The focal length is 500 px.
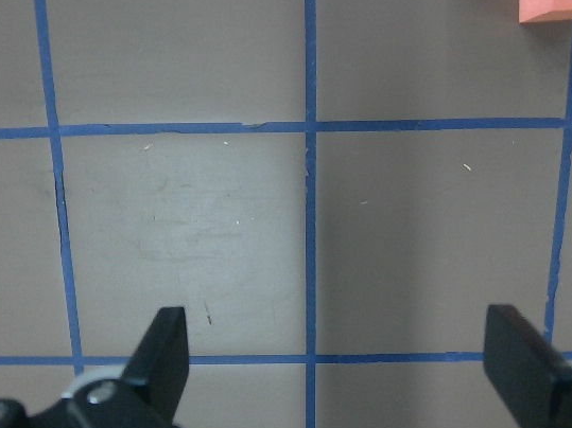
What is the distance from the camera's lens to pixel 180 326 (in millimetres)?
140

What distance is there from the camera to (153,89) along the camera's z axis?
1.495ft

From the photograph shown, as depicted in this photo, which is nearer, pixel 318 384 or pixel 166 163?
pixel 166 163

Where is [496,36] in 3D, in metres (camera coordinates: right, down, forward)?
(0.189, -0.160, 0.435)

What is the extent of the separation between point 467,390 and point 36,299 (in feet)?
1.48

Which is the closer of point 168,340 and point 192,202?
point 168,340

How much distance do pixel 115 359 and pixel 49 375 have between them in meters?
0.07

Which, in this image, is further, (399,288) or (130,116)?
(399,288)

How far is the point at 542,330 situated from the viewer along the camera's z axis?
49.9cm

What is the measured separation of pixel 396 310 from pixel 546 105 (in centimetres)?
24.2

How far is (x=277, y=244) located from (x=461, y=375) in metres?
0.24

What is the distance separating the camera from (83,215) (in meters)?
0.49

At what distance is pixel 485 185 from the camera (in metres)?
0.47

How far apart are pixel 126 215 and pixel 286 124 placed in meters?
0.18

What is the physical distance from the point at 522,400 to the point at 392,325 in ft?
1.29

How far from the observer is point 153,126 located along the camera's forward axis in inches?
18.25

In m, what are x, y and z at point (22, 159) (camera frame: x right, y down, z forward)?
(-0.249, -0.052, 0.475)

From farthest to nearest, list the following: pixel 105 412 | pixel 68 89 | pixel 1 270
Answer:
1. pixel 1 270
2. pixel 68 89
3. pixel 105 412

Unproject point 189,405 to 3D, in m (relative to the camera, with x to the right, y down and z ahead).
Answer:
(-0.101, 0.201, 0.531)

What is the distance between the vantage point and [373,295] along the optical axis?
49.6 cm

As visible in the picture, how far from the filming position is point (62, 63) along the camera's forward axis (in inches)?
17.82

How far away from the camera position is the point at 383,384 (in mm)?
519

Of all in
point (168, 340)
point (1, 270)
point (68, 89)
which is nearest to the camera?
point (168, 340)
